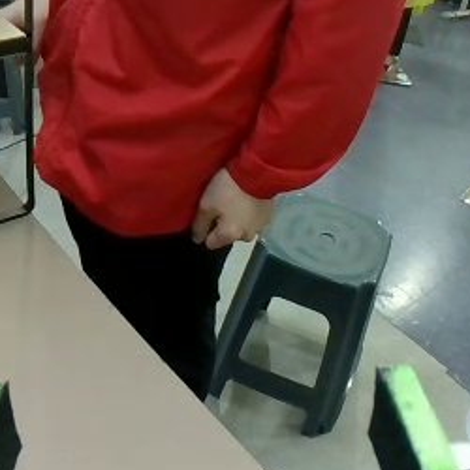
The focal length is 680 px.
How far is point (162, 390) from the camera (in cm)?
43.5
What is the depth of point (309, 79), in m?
0.539
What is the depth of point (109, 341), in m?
0.466
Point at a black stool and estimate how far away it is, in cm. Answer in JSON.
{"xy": [309, 292], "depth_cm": 126.4}
